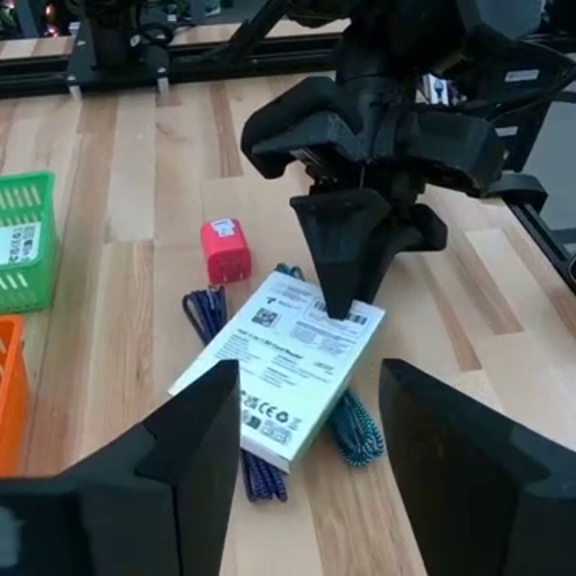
How far are the tips of the gripper jaws from the white box at (293,367)?

19.3 cm.

